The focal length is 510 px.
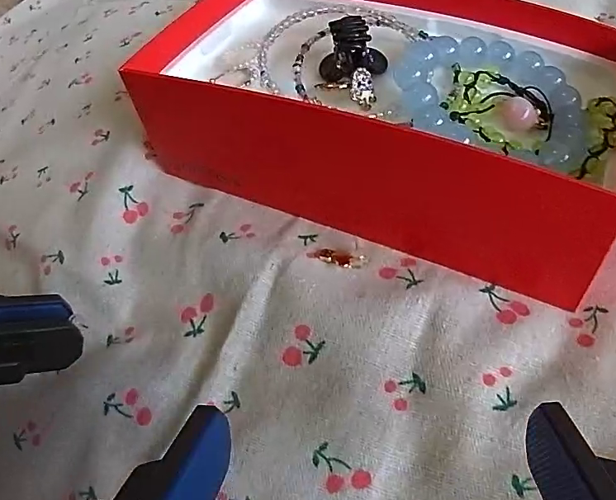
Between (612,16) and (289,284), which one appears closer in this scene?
(289,284)

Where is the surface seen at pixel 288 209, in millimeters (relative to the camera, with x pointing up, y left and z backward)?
(15, 7, -191)

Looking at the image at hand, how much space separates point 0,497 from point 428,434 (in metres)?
0.155

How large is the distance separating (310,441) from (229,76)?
0.140 metres

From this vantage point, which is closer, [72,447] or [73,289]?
[72,447]

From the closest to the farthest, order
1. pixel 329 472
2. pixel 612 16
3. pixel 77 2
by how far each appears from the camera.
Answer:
pixel 329 472 → pixel 612 16 → pixel 77 2

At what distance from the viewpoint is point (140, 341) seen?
0.176 m

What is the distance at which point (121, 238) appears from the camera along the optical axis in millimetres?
204

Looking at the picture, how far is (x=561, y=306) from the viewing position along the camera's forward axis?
15.0 cm

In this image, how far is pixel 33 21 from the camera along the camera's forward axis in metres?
0.412

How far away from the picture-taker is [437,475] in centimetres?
13.0

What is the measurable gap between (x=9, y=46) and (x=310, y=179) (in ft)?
1.324

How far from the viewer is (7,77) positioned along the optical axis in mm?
350

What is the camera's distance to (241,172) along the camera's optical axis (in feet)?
0.617

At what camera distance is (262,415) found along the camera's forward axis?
0.498 feet

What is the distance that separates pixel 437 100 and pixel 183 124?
0.299ft

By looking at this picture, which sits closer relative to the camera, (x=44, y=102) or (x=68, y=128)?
(x=68, y=128)

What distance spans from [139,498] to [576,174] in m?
0.142

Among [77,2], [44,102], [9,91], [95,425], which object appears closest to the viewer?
[95,425]

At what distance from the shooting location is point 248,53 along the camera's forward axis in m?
0.203

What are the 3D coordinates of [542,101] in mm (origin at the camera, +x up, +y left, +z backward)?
(52, -78, -156)

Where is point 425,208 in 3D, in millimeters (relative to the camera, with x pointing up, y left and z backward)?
(13, -35, -149)

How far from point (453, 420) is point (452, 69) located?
0.119 m
